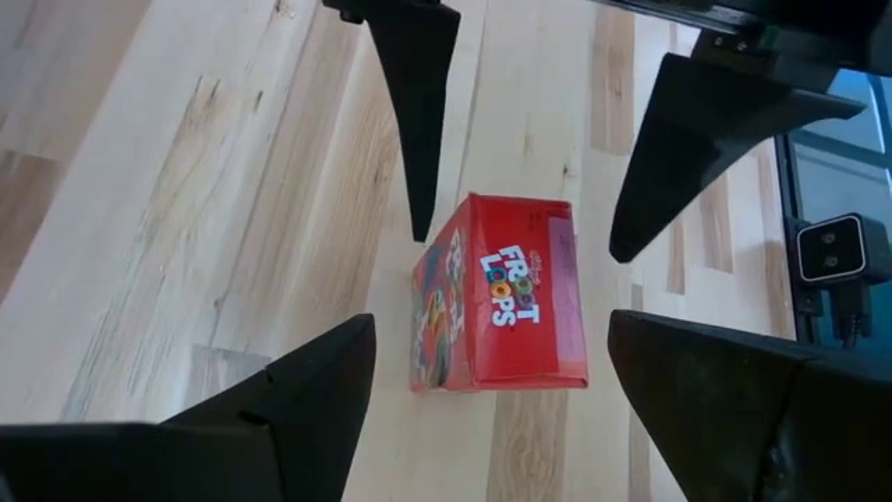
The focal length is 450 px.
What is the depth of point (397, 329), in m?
0.271
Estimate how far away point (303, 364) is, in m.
0.078
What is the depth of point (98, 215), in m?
0.247
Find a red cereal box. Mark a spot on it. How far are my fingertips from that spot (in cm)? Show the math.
Where the fingertips would meet: pixel (491, 334), depth ≈ 11.0 cm
Red cereal box: pixel (496, 313), depth ≈ 16.0 cm
Forward = object depth − fingertip depth = 16.0 − 11.0 = 5.0 cm
Right of the fingertips ≈ 0.6 cm
Down from the fingertips ≈ 0.1 cm
Distance = √(forward² + right² + down²) = √(5.0² + 0.6² + 0.1²) = 5.0 cm
